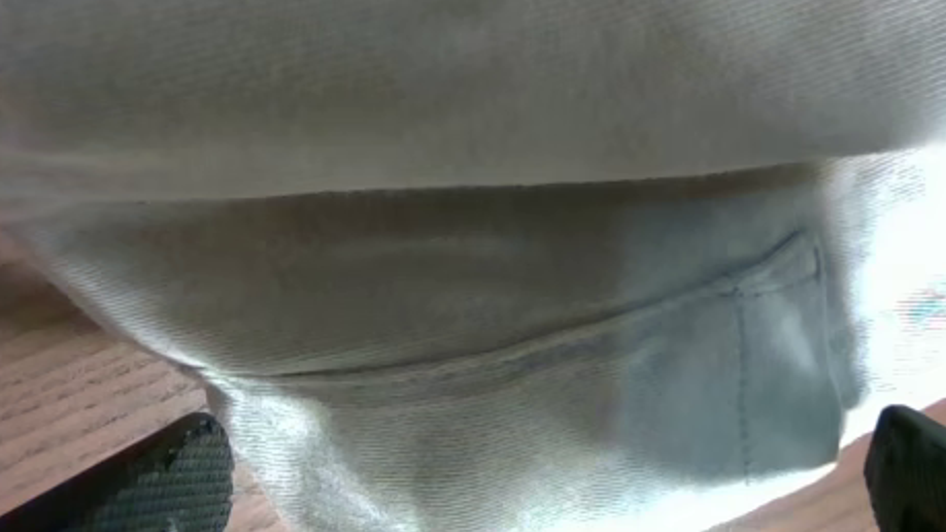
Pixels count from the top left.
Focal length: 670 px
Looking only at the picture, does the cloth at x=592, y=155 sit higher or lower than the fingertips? In the picture, the cloth at x=592, y=155 appears higher than the fingertips.
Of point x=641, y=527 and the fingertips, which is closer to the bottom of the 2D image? Point x=641, y=527 is closer to the bottom edge than the fingertips.
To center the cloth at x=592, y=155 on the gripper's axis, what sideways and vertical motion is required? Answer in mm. Go 10mm right and 34mm up.
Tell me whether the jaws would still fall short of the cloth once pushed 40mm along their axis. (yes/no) No.
